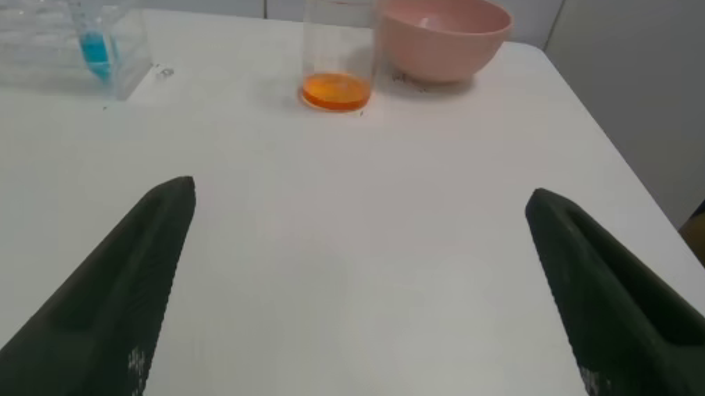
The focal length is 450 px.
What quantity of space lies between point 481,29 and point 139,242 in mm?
527

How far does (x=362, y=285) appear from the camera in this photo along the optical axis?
289 millimetres

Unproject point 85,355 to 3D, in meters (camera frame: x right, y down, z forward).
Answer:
(-0.042, 0.024, 0.066)

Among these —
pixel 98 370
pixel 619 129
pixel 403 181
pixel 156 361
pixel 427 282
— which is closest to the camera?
pixel 98 370

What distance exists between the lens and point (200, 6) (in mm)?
625

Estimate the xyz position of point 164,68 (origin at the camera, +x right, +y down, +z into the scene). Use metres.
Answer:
(-0.209, -0.144, 0.495)

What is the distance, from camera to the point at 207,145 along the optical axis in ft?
1.281

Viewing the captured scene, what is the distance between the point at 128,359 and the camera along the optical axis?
3.05 inches

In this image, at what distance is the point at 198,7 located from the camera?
2.054 feet

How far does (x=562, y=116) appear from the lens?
0.499 metres

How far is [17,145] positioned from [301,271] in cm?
27.6

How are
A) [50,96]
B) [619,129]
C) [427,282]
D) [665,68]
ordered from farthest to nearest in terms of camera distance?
1. [619,129]
2. [665,68]
3. [50,96]
4. [427,282]

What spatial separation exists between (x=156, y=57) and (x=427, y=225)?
0.380 m

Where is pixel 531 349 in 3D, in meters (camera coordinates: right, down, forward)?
(0.104, 0.088, 0.265)

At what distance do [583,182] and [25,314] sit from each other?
428 millimetres

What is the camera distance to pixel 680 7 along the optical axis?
630mm

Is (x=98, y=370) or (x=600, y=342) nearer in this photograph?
(x=98, y=370)

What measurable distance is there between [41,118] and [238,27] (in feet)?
0.957

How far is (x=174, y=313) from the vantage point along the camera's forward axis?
25.5 centimetres

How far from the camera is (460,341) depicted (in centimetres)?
26.4

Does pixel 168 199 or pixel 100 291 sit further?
pixel 168 199

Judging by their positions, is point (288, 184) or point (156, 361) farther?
point (288, 184)

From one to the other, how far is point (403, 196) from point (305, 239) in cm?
9.4
